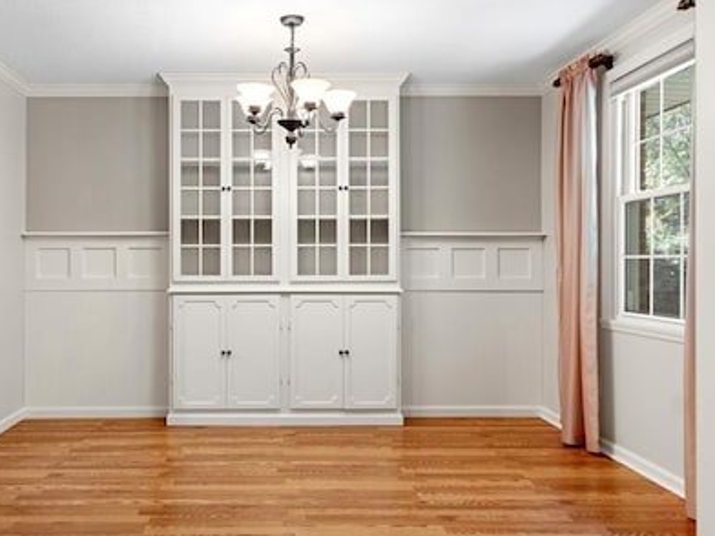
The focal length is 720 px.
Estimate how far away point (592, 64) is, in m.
4.281
